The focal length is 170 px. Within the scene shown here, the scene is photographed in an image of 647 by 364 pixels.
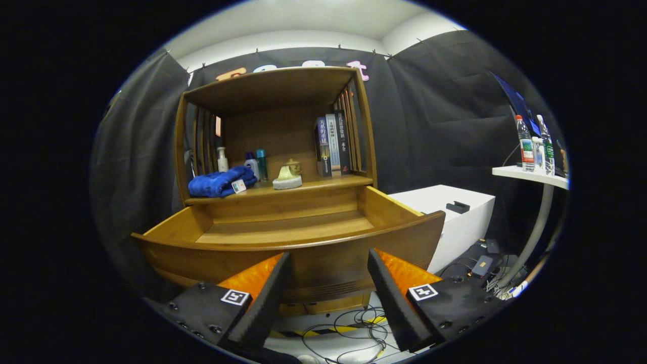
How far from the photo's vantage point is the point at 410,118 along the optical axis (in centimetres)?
111.5

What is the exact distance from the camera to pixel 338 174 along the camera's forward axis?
59.6 centimetres

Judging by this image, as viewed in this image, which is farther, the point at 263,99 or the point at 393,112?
the point at 393,112

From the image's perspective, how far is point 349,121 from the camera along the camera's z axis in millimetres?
543

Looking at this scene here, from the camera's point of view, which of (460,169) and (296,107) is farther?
(460,169)

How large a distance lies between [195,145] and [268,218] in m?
0.39

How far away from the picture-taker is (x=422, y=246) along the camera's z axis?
0.537 ft

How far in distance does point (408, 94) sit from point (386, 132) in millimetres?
497

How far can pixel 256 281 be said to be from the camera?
0.09m

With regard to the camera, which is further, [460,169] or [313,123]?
[460,169]

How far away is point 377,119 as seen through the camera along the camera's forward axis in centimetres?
109.6

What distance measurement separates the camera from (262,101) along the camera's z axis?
55.1 cm

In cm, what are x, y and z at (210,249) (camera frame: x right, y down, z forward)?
(-12.0, 7.1, 12.5)

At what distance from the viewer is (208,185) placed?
0.35 meters

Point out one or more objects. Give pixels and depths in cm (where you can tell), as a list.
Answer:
- white pump bottle [222, 159]: 58.0 cm
- floor [354, 328]
- white box [465, 212]: 41.1 cm
- little round pot [293, 166]
- teal bottle [261, 163]: 63.6 cm
- wooden cabinet [273, 91]: 47.1 cm

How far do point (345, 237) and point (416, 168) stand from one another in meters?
1.26

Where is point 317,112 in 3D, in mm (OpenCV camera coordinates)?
(-54, -419, 715)

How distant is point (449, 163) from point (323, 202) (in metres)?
1.03
